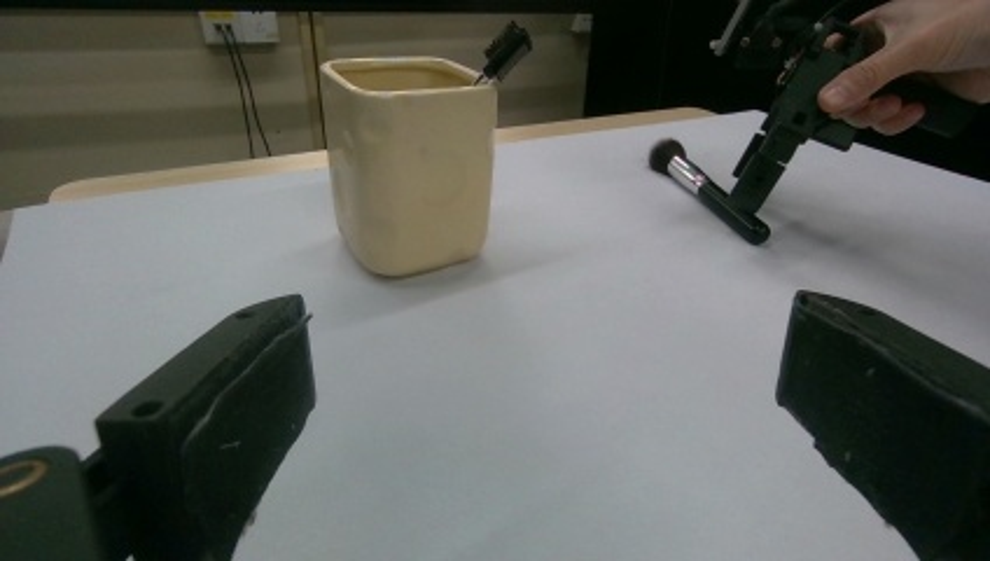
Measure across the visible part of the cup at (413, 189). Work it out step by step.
Physical size ~ 13.3 cm
Edge pixels: (407, 56), (417, 271)
Apparent size = sqrt((417 - 407)**2 + (271 - 56)**2) = 215 px
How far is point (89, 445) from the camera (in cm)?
19.3
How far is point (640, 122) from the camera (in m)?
0.68
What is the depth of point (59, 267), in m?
0.29
